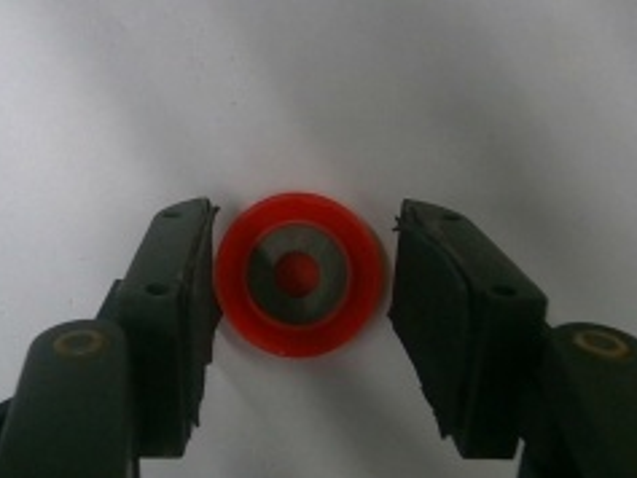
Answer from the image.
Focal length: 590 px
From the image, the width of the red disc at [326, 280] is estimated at 1 in.
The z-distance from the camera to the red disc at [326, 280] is 4 in.
